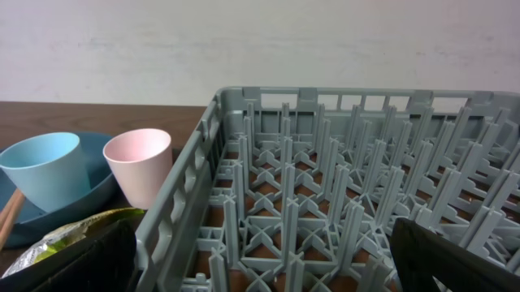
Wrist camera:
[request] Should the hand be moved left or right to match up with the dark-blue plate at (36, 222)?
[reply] left
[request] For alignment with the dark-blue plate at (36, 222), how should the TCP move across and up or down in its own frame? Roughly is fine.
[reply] left by 22 cm; down by 11 cm
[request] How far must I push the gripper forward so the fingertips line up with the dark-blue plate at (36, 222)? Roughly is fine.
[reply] 13 cm
